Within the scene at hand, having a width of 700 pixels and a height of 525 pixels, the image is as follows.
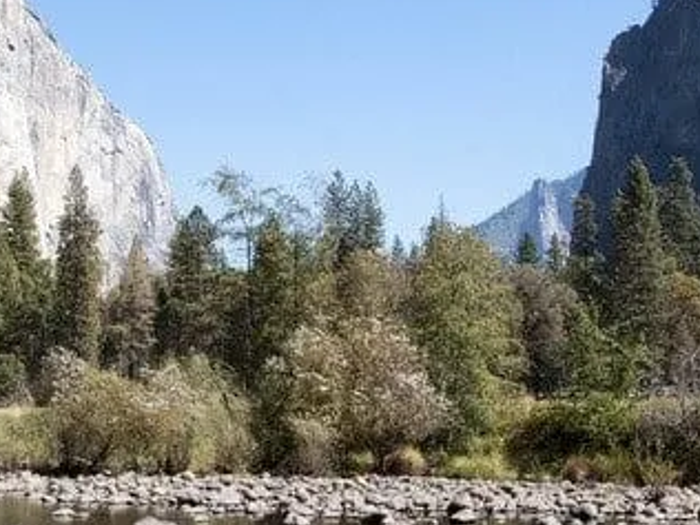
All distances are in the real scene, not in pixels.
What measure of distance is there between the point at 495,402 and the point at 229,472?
8751mm

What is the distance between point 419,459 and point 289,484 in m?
5.69

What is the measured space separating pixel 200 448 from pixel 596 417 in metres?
10.8

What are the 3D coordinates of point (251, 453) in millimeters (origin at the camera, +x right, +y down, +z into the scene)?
(-2791, 5395, 38420)

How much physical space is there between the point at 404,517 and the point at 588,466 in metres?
10.5

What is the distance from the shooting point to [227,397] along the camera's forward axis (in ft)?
129

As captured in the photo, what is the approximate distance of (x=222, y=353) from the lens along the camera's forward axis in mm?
68157

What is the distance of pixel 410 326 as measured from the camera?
45.3 metres

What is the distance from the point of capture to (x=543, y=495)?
32.1 m

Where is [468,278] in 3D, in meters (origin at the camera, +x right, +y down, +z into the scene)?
(4.03, 0.57, 48.96)

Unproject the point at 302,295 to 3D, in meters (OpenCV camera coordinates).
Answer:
(-1.95, 1.34, 54.78)

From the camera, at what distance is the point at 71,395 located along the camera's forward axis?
1482 inches

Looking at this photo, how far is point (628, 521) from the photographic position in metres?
28.0

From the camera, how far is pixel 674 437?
121 ft

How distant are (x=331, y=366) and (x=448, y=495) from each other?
7440 mm

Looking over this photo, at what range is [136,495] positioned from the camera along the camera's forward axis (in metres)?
31.2

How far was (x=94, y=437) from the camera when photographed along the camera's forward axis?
37.4 meters
